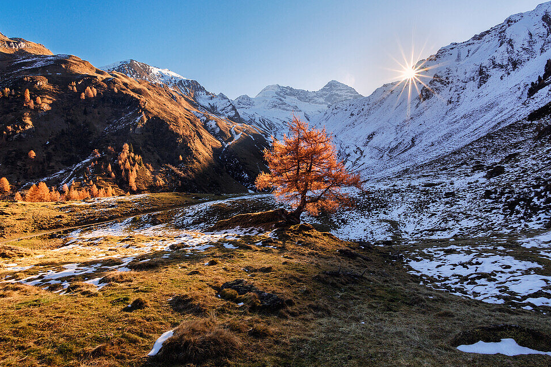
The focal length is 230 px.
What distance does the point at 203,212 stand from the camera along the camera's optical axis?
3679 centimetres

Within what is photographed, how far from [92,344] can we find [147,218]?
123ft

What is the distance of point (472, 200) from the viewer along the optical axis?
89.9ft

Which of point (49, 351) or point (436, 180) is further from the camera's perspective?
point (436, 180)

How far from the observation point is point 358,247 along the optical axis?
20.5m

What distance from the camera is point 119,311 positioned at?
6502 millimetres

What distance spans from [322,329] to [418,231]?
74.0ft

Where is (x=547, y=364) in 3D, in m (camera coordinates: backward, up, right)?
(-5.38, -4.00, 5.97)

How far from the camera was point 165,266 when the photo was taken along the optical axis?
11.8 metres

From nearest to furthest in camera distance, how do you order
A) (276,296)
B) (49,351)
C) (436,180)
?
1. (49,351)
2. (276,296)
3. (436,180)

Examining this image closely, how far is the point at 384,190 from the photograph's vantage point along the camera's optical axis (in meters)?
40.6

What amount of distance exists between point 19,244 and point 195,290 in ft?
86.4

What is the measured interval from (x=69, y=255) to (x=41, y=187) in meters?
66.5

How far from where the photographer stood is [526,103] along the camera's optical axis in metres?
60.1

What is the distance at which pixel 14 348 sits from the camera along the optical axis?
13.7 feet

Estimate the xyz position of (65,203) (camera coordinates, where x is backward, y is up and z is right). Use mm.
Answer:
(-46380, -4308, -43802)

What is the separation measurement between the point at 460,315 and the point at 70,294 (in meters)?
13.7

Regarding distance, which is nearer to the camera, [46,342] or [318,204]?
[46,342]

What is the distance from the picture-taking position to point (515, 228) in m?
20.1

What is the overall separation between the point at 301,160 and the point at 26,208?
161 feet

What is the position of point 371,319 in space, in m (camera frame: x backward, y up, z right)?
(-8.09, -4.67, 3.26)

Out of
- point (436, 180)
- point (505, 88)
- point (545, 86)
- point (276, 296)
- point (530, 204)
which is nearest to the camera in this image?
point (276, 296)

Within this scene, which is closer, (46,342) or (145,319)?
(46,342)
